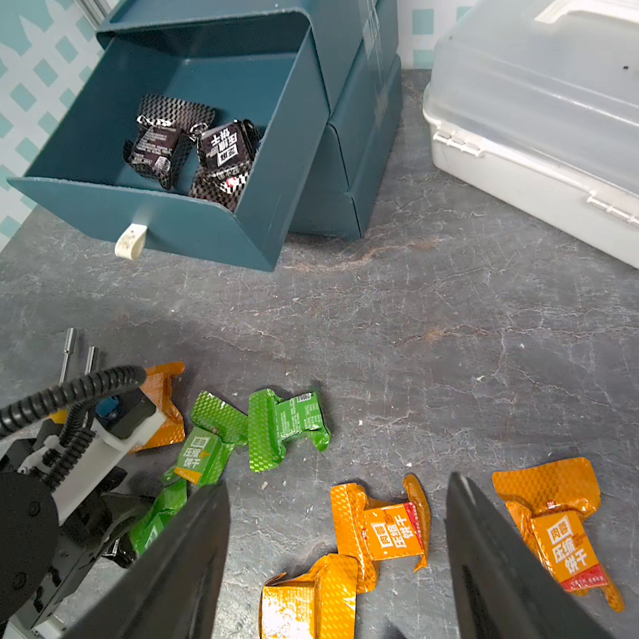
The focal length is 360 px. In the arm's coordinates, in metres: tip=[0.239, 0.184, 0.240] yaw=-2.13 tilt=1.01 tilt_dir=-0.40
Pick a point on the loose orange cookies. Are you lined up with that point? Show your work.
Loose orange cookies: pixel (382, 530)
Spot straight below the gripper: (397, 526)
Gap right in the image ~ -0.012 m
Gap up in the image ~ -0.003 m
Image right, in the arm's axes = (cos(yaw), sin(yaw)) = (cos(-2.13), sin(-2.13)) = (-0.531, -0.848)
Image up, in the arm's axes = (-sin(yaw), cos(yaw)) = (0.848, -0.531)
Move = gap right * image right + gap up * image up = -0.012 * (-0.531, -0.848) + (-0.003) * (0.848, -0.531) = (0.004, 0.012) m
New position = tip + move = (0.239, 0.184) + (0.004, 0.012) = (0.243, 0.196) m
Length of the move = sqrt(0.004**2 + 0.012**2) = 0.013 m
Lined up (within 0.02 m)? 0.013 < 0.02, so yes
